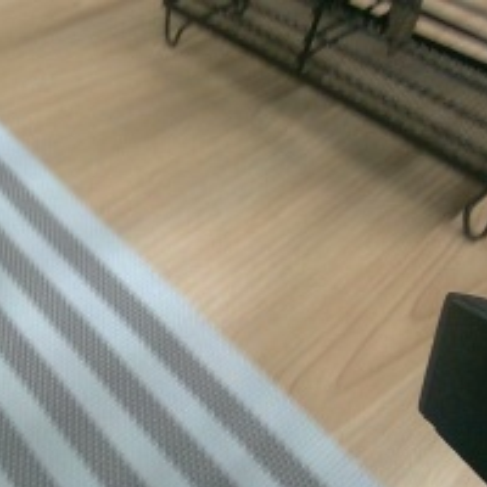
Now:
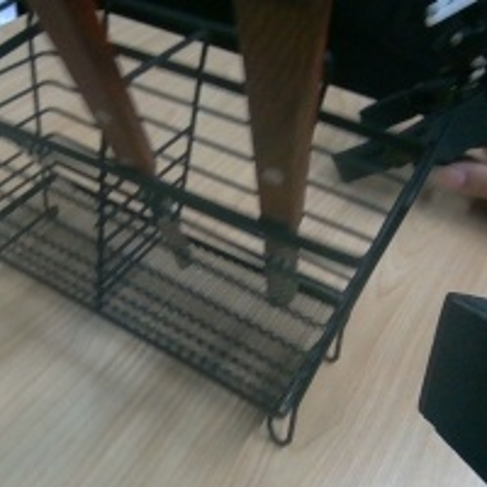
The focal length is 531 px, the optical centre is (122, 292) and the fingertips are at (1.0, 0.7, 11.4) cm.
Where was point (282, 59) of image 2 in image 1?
out of view
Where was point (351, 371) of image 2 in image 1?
out of view
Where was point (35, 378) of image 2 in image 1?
[215, 138]
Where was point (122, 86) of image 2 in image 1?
out of view
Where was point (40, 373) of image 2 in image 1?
[221, 135]
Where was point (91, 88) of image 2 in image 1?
out of view
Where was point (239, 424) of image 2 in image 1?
[429, 213]
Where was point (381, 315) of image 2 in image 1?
out of view
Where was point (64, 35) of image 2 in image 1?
out of view
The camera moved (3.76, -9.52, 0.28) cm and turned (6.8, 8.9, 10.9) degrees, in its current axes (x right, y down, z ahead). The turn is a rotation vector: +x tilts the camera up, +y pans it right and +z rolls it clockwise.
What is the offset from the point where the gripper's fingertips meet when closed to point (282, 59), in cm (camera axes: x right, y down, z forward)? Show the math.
In image 1: out of view, so can't triangulate
Depth ~ 11.2 cm
Right of the camera = (x - centre x) * depth / focal length = (282 - 122) * 11.2 / 531 = 3.4 cm
Down from the camera = (y - centre y) * depth / focal length = (59 - 292) * 11.2 / 531 = -4.9 cm
From the fingertips = (right, down, depth) - fingertips = (3.4, -4.9, 11.2) - (1.0, 0.7, 11.4) = (2.4, -5.6, -0.2) cm
Would closing now pinch that exact spot? no
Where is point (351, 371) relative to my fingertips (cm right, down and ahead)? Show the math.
In image 1: out of view, so can't triangulate
Depth ~ 29.0 cm
Right of the camera = (x - centre x) * depth / focal length = (351 - 122) * 29.0 / 531 = 12.5 cm
Down from the camera = (y - centre y) * depth / focal length = (371 - 292) * 29.0 / 531 = 4.3 cm
From the fingertips = (right, down, depth) - fingertips = (12.5, 4.3, 29.0) - (1.0, 0.7, 11.4) = (11.5, 3.6, 17.6) cm
Would closing now pinch that exact spot? no
